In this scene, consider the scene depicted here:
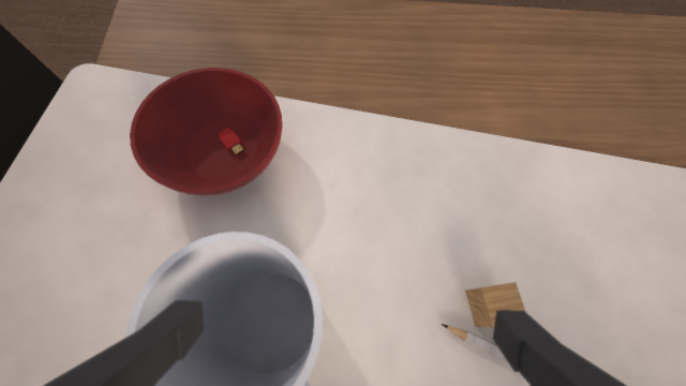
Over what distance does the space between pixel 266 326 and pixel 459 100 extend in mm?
257

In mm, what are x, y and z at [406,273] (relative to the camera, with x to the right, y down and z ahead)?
(47, 60, 233)

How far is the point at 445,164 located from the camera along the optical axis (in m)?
0.269

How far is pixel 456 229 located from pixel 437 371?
10.1 cm

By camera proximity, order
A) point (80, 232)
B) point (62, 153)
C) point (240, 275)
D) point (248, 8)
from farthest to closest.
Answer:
point (248, 8)
point (62, 153)
point (80, 232)
point (240, 275)

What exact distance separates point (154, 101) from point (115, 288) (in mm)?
136

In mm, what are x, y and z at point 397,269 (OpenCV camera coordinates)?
(40, 57, 233)

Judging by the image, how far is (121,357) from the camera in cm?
7.8

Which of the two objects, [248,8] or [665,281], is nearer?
[665,281]

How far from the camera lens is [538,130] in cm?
29.3

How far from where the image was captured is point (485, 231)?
25.0cm

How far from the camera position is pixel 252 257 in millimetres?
160

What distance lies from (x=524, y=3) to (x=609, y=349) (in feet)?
6.625

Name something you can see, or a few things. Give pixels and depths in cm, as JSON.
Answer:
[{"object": "bowl", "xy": [195, 124], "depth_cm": 25.8}, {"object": "cube", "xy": [491, 301], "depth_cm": 20.5}, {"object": "mug", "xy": [238, 312], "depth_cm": 21.1}, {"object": "plug", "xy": [230, 140], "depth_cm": 25.2}]

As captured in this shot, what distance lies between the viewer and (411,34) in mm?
326

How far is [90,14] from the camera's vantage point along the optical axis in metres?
1.449

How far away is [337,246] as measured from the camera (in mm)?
237

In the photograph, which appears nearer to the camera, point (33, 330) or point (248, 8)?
point (33, 330)
